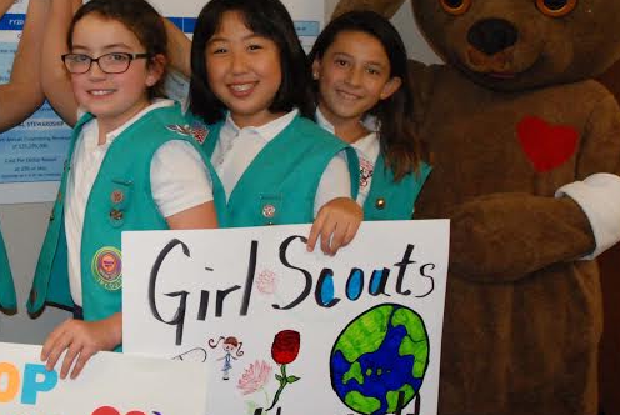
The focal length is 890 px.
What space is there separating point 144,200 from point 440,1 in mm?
977

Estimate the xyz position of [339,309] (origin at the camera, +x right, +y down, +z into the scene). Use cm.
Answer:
(5, 18, 161)

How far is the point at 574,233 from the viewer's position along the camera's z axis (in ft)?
6.64

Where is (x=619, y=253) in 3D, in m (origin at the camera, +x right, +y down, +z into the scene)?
(1.00, 0.15, 3.07)

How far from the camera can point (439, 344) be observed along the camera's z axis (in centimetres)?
172

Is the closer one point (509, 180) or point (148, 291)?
point (148, 291)

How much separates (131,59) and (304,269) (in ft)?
1.63

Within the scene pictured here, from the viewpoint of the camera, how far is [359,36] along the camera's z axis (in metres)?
1.93

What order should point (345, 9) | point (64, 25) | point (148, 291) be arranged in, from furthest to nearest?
point (345, 9) > point (64, 25) > point (148, 291)

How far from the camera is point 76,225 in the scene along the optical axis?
168 cm

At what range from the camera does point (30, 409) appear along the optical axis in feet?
4.69

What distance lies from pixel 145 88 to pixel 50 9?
0.45m

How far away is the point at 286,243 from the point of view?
1546 mm

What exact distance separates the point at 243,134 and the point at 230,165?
68 millimetres

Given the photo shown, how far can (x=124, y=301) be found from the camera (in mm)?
1434

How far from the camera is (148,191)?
1.59 metres

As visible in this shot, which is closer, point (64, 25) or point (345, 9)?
point (64, 25)

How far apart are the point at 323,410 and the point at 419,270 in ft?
1.01

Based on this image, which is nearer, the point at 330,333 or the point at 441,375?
the point at 330,333

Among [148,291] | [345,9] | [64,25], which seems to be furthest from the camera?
[345,9]

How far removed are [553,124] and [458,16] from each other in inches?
13.2

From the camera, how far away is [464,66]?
215 cm

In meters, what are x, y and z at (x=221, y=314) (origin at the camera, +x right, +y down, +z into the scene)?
(-0.15, 0.18, 1.51)
